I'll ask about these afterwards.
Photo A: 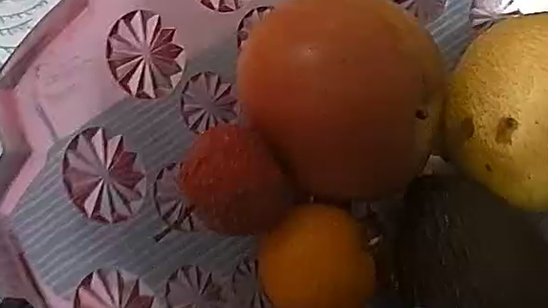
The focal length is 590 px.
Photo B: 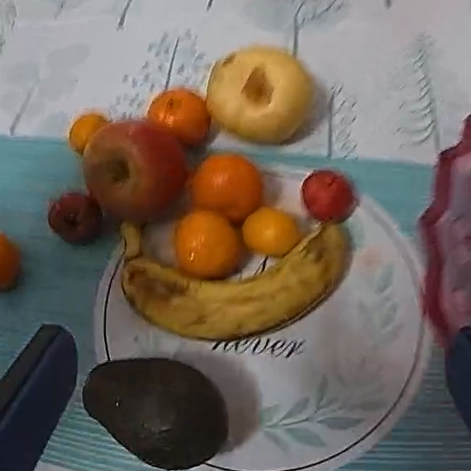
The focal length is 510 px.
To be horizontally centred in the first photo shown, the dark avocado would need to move left.
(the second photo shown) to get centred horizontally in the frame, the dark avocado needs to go right.
